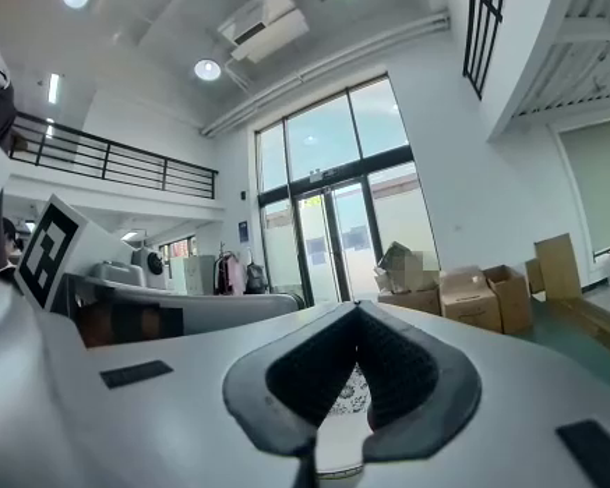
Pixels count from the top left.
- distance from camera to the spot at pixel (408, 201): 3.122 m
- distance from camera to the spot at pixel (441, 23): 1.885 m
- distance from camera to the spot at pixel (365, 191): 3.509 m
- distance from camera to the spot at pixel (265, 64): 4.023 m
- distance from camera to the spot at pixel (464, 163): 2.365 m
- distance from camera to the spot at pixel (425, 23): 1.971 m
